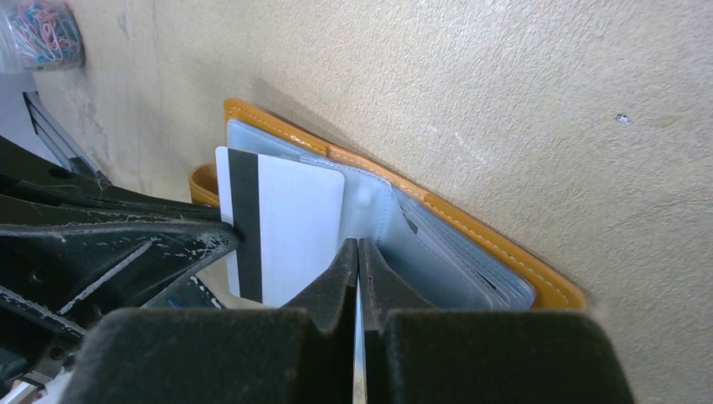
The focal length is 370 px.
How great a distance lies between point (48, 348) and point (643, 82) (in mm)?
229

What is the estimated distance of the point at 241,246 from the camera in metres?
0.169

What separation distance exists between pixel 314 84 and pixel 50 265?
136 millimetres

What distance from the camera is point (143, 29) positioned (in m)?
0.231

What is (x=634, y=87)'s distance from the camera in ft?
0.269

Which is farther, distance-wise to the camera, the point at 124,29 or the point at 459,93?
the point at 124,29

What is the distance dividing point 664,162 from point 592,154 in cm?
1.5

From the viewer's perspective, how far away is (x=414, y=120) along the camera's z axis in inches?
4.83

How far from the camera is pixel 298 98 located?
0.513ft

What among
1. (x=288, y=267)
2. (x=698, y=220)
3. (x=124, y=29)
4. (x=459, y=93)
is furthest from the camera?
(x=124, y=29)

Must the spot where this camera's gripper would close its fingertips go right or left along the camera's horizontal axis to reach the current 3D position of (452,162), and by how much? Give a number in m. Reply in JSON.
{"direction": "right", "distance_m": 0.030}

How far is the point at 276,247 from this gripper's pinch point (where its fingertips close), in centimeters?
4.1

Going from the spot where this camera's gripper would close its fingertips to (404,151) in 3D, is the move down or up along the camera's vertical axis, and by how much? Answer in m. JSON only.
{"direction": "up", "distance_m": 0.035}

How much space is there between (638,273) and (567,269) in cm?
1.7

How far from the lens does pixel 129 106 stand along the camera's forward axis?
11.33 inches

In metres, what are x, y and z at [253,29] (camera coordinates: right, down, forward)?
(-0.049, -0.080, 0.162)

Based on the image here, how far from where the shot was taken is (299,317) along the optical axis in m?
0.034

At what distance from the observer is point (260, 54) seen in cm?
16.4

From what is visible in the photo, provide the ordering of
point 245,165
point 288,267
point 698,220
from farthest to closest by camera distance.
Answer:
point 288,267
point 245,165
point 698,220

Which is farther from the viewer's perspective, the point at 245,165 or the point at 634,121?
the point at 245,165

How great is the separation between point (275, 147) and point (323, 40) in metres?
0.045

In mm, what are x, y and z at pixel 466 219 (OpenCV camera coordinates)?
(34, 4, 119)

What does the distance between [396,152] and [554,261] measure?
0.062 m

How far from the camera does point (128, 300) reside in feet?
0.555

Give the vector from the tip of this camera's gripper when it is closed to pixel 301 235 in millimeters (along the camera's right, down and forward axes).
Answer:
(-25, -4, 8)

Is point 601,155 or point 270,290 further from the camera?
point 270,290

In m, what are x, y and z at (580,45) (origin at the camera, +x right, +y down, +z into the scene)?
(0.052, -0.039, 0.086)
